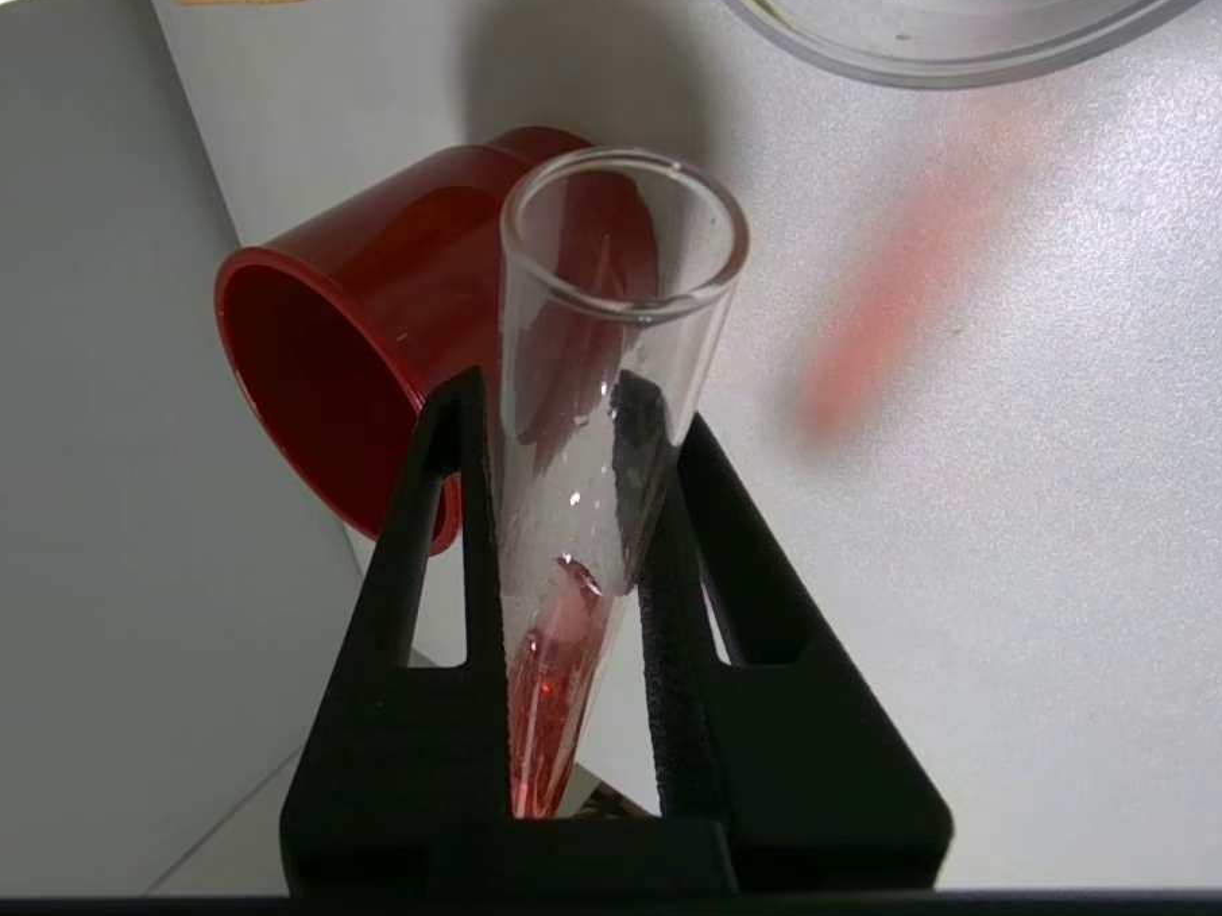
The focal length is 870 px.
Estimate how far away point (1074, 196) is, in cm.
15.4
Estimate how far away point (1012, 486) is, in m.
0.194
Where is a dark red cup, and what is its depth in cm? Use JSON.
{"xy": [359, 304], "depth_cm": 16.9}
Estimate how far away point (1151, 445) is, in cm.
16.8
